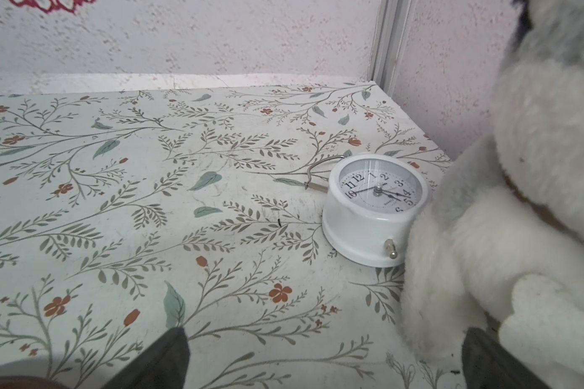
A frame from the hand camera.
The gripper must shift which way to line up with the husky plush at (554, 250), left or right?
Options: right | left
right

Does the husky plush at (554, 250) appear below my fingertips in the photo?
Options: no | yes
no

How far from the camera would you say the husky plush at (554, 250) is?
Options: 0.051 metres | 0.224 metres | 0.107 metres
0.107 metres

